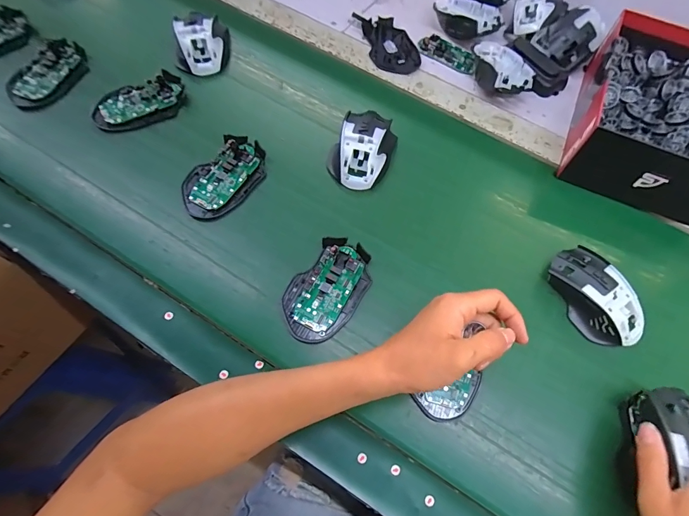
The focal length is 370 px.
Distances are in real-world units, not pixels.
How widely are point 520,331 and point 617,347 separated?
0.168 metres

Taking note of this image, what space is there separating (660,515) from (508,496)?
0.112 m

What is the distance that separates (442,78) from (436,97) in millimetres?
42

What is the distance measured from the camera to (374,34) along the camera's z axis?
0.579m

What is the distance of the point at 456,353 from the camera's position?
264mm

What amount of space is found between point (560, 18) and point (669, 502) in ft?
2.007

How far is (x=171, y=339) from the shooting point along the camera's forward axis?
1.275ft

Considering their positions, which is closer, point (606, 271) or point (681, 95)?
point (606, 271)

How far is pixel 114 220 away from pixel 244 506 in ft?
1.369

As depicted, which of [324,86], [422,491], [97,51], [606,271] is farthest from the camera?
[97,51]

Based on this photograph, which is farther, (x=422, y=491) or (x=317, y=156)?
(x=317, y=156)

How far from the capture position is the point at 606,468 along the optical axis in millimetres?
330

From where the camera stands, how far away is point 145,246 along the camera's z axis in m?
0.442

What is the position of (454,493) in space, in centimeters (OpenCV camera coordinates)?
(10.1, 21.5, 32.8)

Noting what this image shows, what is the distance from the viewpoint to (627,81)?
48.0cm

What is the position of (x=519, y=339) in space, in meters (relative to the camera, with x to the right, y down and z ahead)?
(0.144, 0.067, 0.293)

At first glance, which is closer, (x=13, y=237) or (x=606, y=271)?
(x=606, y=271)

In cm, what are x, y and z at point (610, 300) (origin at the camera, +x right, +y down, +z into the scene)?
(27.6, 4.4, 36.3)

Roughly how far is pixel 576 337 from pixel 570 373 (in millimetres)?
39

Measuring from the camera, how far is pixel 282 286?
40.5 centimetres

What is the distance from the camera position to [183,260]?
17.13 inches

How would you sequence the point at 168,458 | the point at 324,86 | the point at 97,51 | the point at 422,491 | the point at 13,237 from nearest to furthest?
1. the point at 168,458
2. the point at 422,491
3. the point at 13,237
4. the point at 324,86
5. the point at 97,51

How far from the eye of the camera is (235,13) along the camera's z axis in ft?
1.967
